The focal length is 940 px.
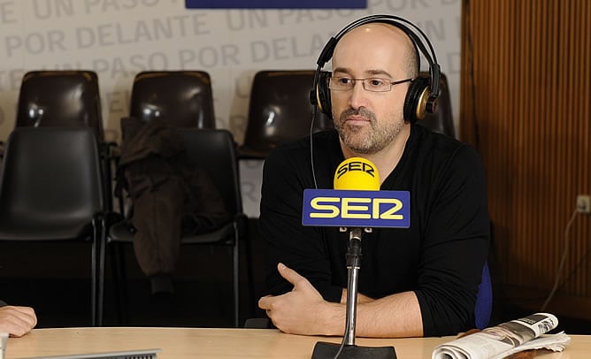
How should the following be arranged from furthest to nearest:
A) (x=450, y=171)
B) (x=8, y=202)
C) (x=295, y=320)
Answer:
(x=8, y=202) → (x=450, y=171) → (x=295, y=320)

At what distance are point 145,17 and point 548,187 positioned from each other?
8.36ft

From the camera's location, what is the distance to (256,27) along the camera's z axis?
559cm

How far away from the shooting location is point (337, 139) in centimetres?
230

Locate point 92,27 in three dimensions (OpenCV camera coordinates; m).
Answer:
(-1.21, -0.90, 5.58)

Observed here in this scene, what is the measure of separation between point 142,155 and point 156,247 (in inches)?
17.5

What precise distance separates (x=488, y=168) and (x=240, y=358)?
3.64m

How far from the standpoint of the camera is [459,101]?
5.47 metres

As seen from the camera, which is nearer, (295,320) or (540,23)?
(295,320)

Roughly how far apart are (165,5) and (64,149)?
1.64m

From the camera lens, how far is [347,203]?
1.46m

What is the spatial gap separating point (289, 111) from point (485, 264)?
3.05 meters

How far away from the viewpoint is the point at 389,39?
6.86 ft

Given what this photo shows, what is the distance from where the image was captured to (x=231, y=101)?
220 inches

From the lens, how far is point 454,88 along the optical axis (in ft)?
18.0

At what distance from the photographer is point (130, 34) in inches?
220

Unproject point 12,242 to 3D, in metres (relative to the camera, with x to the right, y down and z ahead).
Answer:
(-1.23, 0.28, 4.08)

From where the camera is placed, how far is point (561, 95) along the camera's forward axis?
464cm

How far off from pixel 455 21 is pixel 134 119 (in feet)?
7.04

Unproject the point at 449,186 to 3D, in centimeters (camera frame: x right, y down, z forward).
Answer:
(36, 2, 216)

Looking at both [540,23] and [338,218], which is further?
[540,23]

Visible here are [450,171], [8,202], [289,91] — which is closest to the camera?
[450,171]

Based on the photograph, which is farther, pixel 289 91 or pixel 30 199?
pixel 289 91
